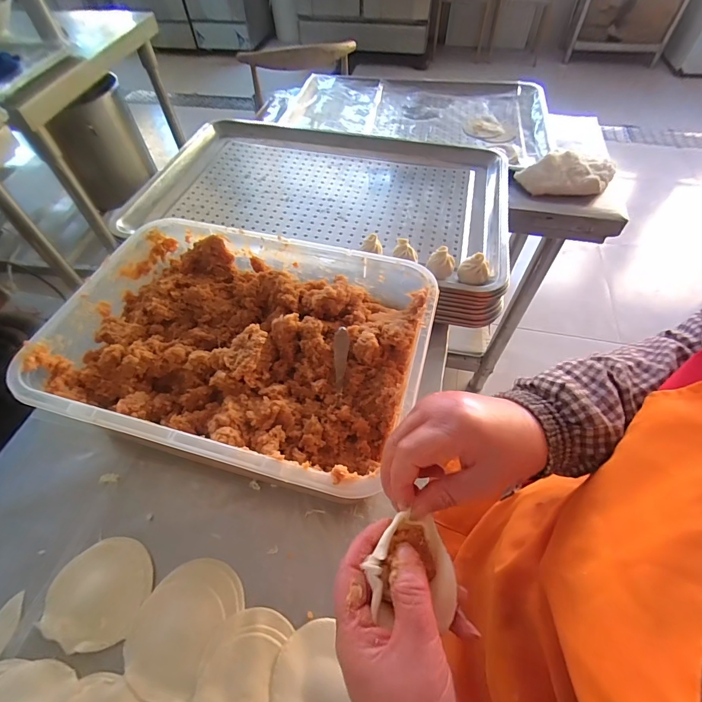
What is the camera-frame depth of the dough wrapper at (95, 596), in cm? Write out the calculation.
Opposite edges: (131, 538), (66, 653)
Physical size across the line of sight ≈ 12.5 cm
Size in the image = sqrt((131 - 66)^2 + (653 - 538)^2) = 132 px
Focal length ≈ 380 px
Depth = focal length * physical size / size in the image = 380 * 12.5 / 132 = 36.0 cm
